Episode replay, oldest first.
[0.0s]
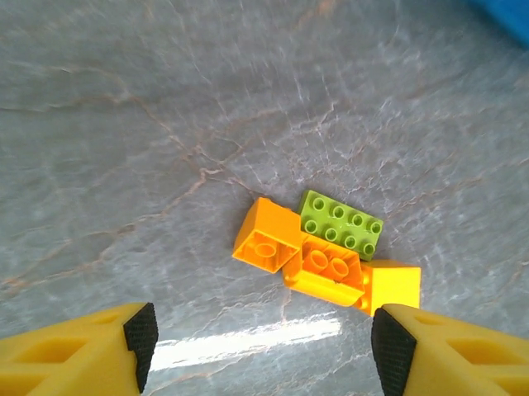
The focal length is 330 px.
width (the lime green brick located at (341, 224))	2.9 cm.
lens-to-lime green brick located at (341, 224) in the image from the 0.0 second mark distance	22.6 cm.
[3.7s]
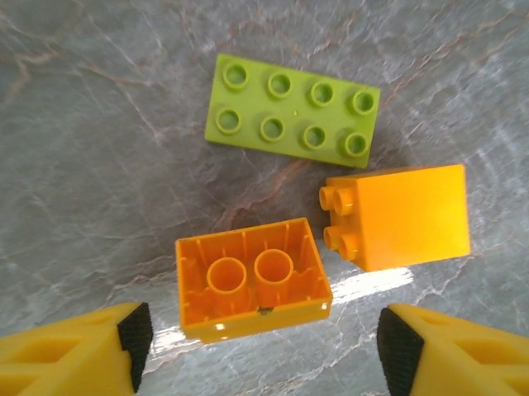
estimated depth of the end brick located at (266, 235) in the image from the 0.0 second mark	18.9 cm.
